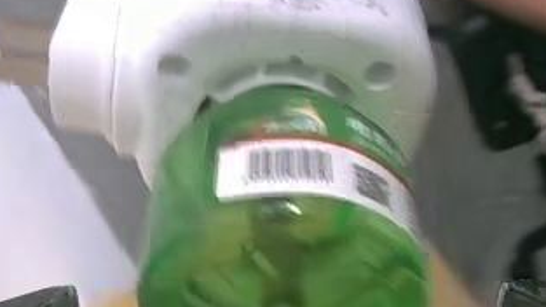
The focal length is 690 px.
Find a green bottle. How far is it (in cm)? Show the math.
Location: (286, 262)
Endpoints: (149, 233), (419, 233)
Apparent size = 419 - 149 = 270 px
True size: about 4.1 cm
Distance = focal length * true size / apparent size = 690 * 4.1 / 270 = 10.5 cm
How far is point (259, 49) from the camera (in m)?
0.12
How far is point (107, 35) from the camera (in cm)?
12.7
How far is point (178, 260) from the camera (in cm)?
10.2
